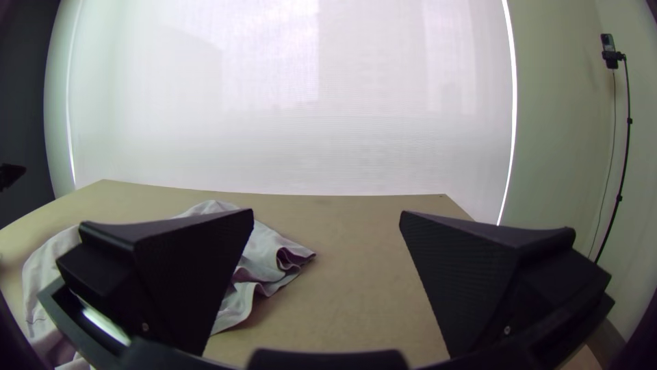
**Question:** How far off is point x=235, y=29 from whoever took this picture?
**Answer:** 53.3 cm

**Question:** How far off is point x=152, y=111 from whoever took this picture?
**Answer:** 57.8 cm

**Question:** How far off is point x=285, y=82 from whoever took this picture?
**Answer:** 55.5 cm

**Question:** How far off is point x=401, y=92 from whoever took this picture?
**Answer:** 54.8 cm

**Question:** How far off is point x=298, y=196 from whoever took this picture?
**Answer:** 55.7 cm

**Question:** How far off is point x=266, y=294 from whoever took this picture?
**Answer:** 23.2 cm

